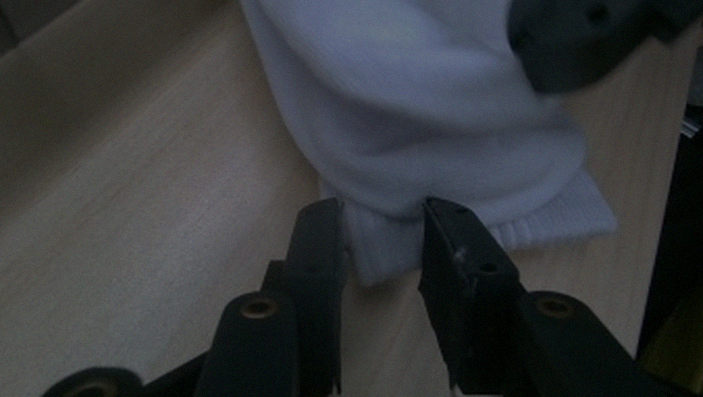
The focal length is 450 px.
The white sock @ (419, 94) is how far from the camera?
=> It's 8.2 centimeters away.
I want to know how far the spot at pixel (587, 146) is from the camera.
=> It's roughly 15.6 centimeters from the lens.
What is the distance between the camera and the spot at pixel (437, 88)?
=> Roughly 8.2 centimeters from the viewpoint.
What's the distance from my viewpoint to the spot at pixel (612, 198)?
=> Roughly 14.9 centimeters from the viewpoint.
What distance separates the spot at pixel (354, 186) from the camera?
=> Close to 10.0 centimeters.
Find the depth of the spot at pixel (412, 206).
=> It's roughly 10.1 centimeters from the lens.
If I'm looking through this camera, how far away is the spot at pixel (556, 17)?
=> 7.3 centimeters from the camera.
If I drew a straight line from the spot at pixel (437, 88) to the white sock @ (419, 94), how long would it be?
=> That's roughly 0.3 centimeters.
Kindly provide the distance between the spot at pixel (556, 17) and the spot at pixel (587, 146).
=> About 9.6 centimeters.
